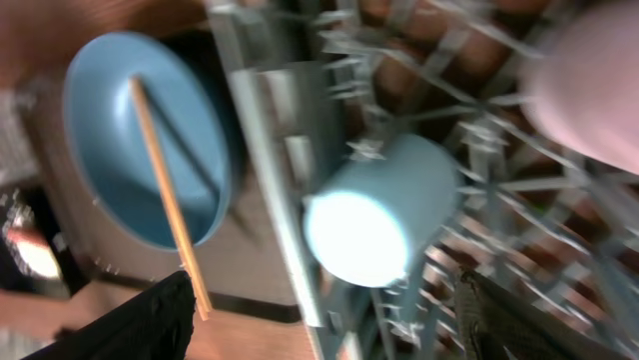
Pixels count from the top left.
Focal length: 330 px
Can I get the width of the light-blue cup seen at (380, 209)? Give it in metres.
0.058 m
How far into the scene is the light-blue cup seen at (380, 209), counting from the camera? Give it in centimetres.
14.8 cm
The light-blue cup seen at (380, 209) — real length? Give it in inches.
4.0 in
